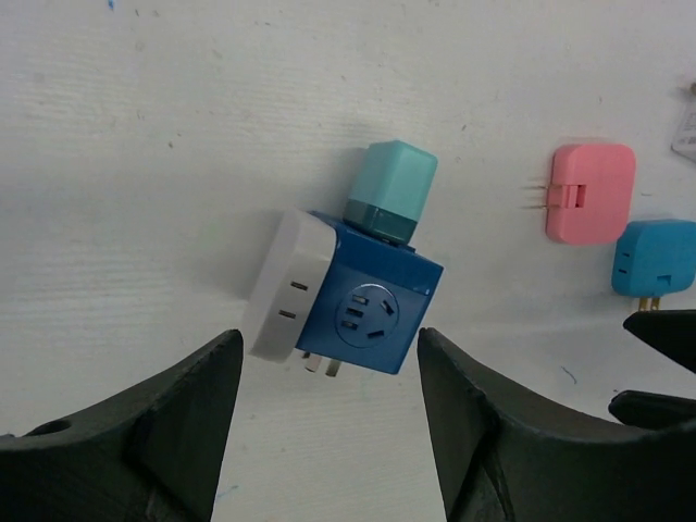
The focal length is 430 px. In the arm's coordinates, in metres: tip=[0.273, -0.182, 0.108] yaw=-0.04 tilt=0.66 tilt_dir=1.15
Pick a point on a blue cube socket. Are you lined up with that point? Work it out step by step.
Blue cube socket: pixel (375, 299)
Going straight down, the gripper lands at: (315, 308)
Offset right in the image ~ 0.030 m
Offset up in the image ~ -0.002 m
Image right, in the arm's axes = (cos(yaw), sin(yaw)) = (cos(-0.04), sin(-0.04)) = (0.999, -0.040)
Image up, in the arm's axes = (-sin(yaw), cos(yaw)) = (0.040, 0.999)
Move = offset right * image right + offset up * image up = 0.030 * (0.999, -0.040) + (-0.002) * (0.040, 0.999) = (0.030, -0.003) m
New position = tip + move = (0.273, -0.182) + (0.030, -0.003) = (0.303, -0.185) m
Length of the move = sqrt(0.030**2 + (-0.003)**2) = 0.030 m
Lined up (within 0.02 m)? 0.030 >= 0.02, so no
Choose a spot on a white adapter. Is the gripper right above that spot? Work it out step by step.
White adapter: pixel (285, 285)
Going straight down, the gripper lands at: (315, 308)
Offset right in the image ~ -0.012 m
Offset up in the image ~ 0.012 m
Image right, in the arm's axes = (cos(yaw), sin(yaw)) = (cos(-0.04), sin(-0.04)) = (0.999, -0.040)
Image up, in the arm's axes = (-sin(yaw), cos(yaw)) = (0.040, 0.999)
Move = offset right * image right + offset up * image up = -0.012 * (0.999, -0.040) + 0.012 * (0.040, 0.999) = (-0.012, 0.012) m
New position = tip + move = (0.273, -0.182) + (-0.012, 0.012) = (0.261, -0.170) m
Length of the move = sqrt((-0.012)**2 + 0.012**2) = 0.017 m
Lined up (within 0.02 m)? 0.017 < 0.02, so yes
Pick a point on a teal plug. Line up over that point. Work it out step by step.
Teal plug: pixel (394, 187)
Going straight down, the gripper lands at: (315, 308)
Offset right in the image ~ 0.041 m
Offset up in the image ~ 0.048 m
Image right, in the arm's axes = (cos(yaw), sin(yaw)) = (cos(-0.04), sin(-0.04)) = (0.999, -0.040)
Image up, in the arm's axes = (-sin(yaw), cos(yaw)) = (0.040, 0.999)
Move = offset right * image right + offset up * image up = 0.041 * (0.999, -0.040) + 0.048 * (0.040, 0.999) = (0.043, 0.046) m
New position = tip + move = (0.273, -0.182) + (0.043, 0.046) = (0.316, -0.136) m
Length of the move = sqrt(0.043**2 + 0.046**2) = 0.063 m
Already lined up (within 0.02 m)? 0.063 >= 0.02, so no
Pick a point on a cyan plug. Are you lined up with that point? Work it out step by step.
Cyan plug: pixel (653, 257)
Going straight down, the gripper lands at: (315, 308)
Offset right in the image ~ 0.255 m
Offset up in the image ~ -0.005 m, after correcting for the viewing angle (in raw pixels, the point is above the landing spot)
Image right, in the arm's axes = (cos(yaw), sin(yaw)) = (cos(-0.04), sin(-0.04)) = (0.999, -0.040)
Image up, in the arm's axes = (-sin(yaw), cos(yaw)) = (0.040, 0.999)
Move = offset right * image right + offset up * image up = 0.255 * (0.999, -0.040) + (-0.005) * (0.040, 0.999) = (0.255, -0.015) m
New position = tip + move = (0.273, -0.182) + (0.255, -0.015) = (0.528, -0.197) m
Length of the move = sqrt(0.255**2 + (-0.015)**2) = 0.255 m
Lined up (within 0.02 m)? 0.255 >= 0.02, so no
